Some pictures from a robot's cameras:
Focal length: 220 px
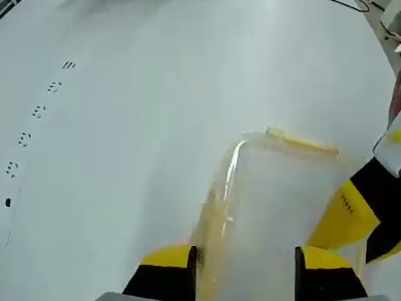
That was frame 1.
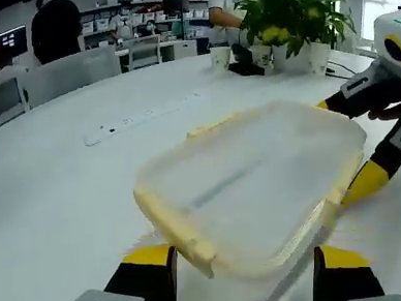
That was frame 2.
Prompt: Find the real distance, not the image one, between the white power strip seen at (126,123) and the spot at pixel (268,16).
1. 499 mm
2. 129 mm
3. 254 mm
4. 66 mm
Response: 1. 499 mm

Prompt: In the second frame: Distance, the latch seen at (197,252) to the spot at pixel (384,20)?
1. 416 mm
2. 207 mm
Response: 2. 207 mm

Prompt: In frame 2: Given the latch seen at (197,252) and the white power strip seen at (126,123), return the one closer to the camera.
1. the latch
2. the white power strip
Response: 1. the latch

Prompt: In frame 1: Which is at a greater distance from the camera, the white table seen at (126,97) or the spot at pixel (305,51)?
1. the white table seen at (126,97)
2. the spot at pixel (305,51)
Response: 2. the spot at pixel (305,51)

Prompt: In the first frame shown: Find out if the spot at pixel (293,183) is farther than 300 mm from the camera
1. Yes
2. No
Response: 2. No

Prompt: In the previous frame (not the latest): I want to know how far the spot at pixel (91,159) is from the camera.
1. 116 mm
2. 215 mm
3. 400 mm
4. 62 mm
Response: 2. 215 mm

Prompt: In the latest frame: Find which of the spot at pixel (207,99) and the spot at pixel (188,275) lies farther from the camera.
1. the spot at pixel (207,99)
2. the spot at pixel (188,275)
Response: 1. the spot at pixel (207,99)

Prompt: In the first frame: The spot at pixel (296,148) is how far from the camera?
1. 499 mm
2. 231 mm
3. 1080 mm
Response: 2. 231 mm

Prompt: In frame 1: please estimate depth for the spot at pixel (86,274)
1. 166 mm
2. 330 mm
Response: 1. 166 mm

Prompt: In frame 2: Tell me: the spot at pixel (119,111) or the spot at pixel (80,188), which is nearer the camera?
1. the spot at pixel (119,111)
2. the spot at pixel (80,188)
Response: 2. the spot at pixel (80,188)

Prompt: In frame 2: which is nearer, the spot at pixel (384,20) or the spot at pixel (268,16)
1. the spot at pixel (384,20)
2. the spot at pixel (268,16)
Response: 1. the spot at pixel (384,20)

